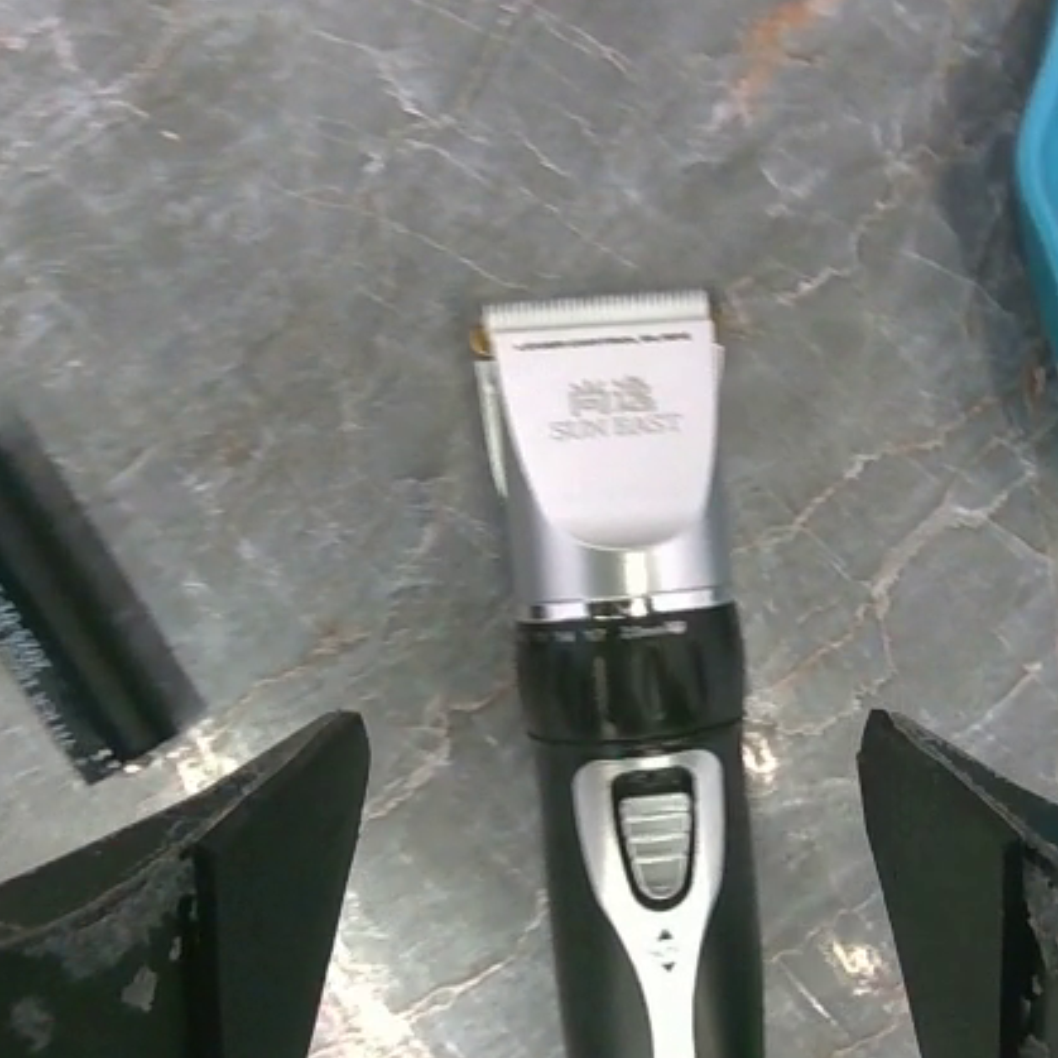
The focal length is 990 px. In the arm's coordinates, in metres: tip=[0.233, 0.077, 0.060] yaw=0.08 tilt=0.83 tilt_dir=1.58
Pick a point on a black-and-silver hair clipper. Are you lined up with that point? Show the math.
Black-and-silver hair clipper: pixel (599, 390)
Where the gripper would land if it went straight down: (608, 725)
Error right in the image ≈ -0.001 m
Error up in the image ≈ 0.055 m
Image right, in the arm's axes = (cos(yaw), sin(yaw)) = (cos(0.08), sin(0.08)) = (0.997, 0.080)
Image up, in the arm's axes = (-sin(yaw), cos(yaw)) = (-0.080, 0.997)
Move = error right × image right + error up × image up = -0.001 × (0.997, 0.080) + 0.055 × (-0.080, 0.997) = (-0.005, 0.055) m
New position = tip + move = (0.233, 0.077) + (-0.005, 0.055) = (0.228, 0.132) m
Distance to move = √((-0.005)² + 0.055²) = 0.055 m
Lined up (within 0.02 m)? 0.055 ≥ 0.02, so no
